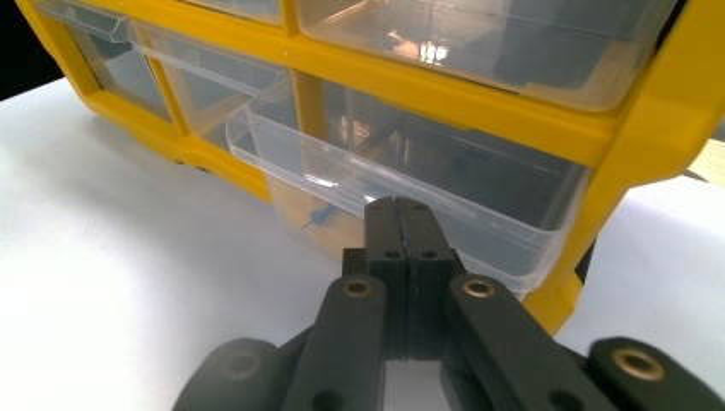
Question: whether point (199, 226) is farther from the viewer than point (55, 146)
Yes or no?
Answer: No.

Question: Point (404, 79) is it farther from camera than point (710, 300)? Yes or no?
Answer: No.

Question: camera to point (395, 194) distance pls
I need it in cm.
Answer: About 12.2 cm.

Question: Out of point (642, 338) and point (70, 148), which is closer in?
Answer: Point (642, 338).

